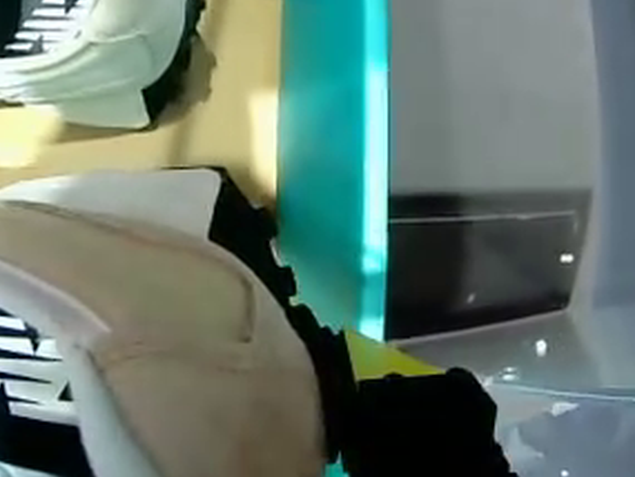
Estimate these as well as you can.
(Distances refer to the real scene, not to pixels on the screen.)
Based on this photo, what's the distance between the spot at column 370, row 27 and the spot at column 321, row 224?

8.3 cm

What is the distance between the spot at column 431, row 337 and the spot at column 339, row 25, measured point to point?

23.7 cm

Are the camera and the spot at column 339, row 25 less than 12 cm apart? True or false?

false

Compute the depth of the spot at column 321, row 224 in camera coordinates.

19.5 cm

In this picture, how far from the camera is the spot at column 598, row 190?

36.4 cm

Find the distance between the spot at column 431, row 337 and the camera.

33.0 cm

